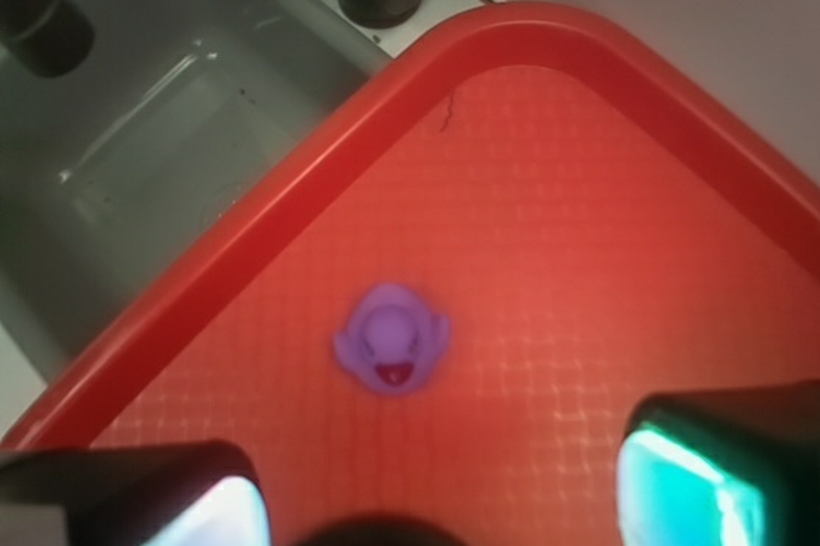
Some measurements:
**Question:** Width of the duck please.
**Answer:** 1.2 inches

